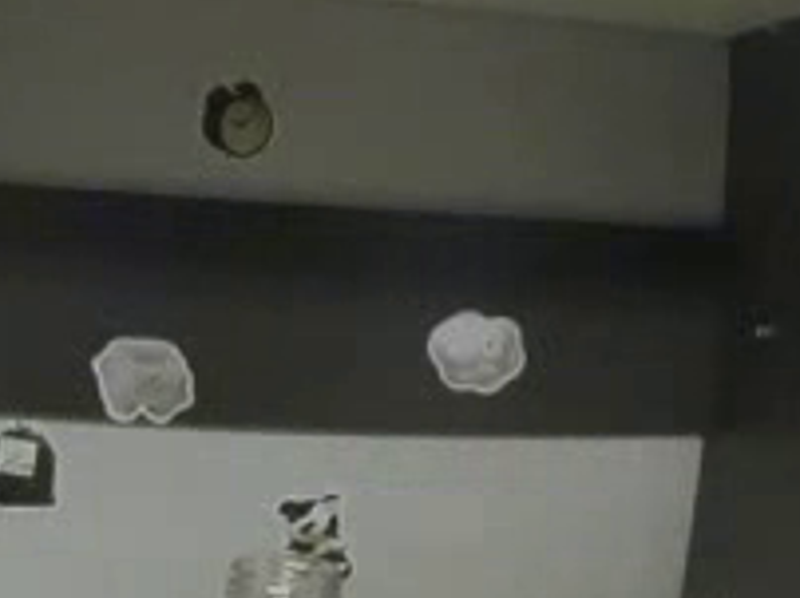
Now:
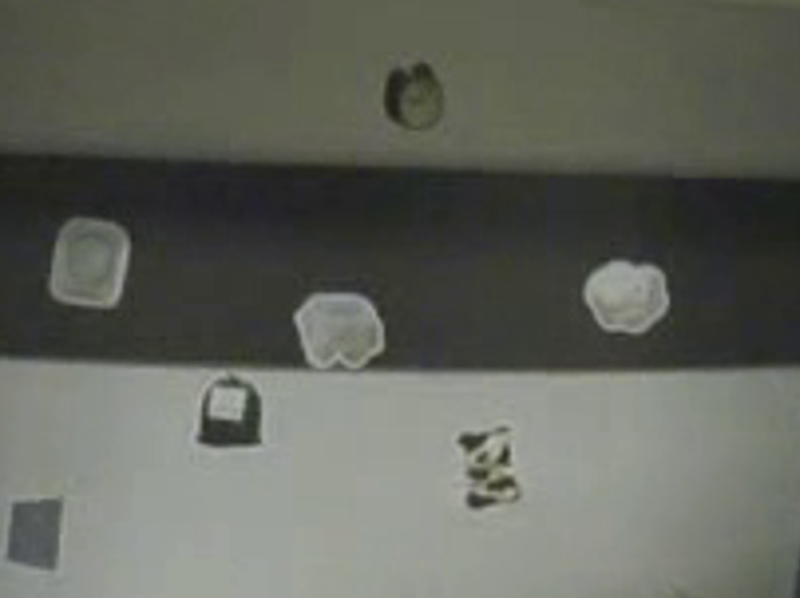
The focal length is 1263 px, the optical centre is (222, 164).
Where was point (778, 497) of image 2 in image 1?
[646, 583]
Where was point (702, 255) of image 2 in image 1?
[564, 307]
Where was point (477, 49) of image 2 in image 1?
[311, 67]
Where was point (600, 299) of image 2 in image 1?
[444, 354]
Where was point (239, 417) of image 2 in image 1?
[29, 473]
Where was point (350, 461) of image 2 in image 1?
[157, 526]
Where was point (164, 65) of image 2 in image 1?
out of view
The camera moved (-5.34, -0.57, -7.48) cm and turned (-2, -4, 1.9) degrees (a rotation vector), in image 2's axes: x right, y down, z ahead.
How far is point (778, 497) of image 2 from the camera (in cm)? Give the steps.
In image 1: (646, 583)
Lens distortion: too large to triangulate
Estimated depth ≈ 63.4 cm
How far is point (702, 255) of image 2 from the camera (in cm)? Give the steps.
In image 1: (564, 307)
Lens distortion: too large to triangulate
Estimated depth ≈ 63.7 cm
